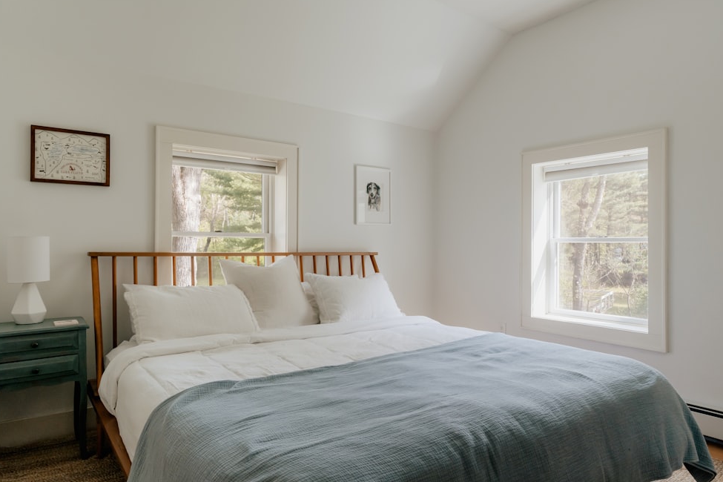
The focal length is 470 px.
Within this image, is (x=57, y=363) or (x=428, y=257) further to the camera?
(x=428, y=257)

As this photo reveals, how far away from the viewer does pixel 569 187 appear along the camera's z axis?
3.65m

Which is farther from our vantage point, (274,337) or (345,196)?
(345,196)

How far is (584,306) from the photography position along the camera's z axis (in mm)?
3554

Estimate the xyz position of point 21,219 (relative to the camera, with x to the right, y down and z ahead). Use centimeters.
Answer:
(-188, -12, 257)

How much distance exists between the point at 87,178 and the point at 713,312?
12.5 ft

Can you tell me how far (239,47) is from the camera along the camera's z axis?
3.05m

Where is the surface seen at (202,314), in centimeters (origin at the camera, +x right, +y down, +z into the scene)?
(-88, 41, 255)

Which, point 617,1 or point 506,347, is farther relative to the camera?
point 617,1

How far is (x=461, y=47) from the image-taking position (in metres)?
3.72

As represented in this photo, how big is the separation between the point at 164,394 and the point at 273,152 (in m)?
2.17

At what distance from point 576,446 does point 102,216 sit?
274 cm

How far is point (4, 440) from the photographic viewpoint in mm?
2519

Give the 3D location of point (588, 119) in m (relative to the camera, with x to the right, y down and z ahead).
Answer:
(1.63, -0.87, 3.34)

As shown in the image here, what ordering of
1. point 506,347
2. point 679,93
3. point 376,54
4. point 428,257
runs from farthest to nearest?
point 428,257
point 376,54
point 679,93
point 506,347

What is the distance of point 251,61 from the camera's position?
3155 millimetres

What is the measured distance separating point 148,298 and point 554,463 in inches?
82.3

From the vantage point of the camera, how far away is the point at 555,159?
3519mm

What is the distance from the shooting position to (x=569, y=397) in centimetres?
163

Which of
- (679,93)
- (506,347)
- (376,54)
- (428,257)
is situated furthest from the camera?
(428,257)

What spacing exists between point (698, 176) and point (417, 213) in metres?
2.20

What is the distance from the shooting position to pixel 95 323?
8.61ft

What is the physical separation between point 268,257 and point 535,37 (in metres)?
2.70
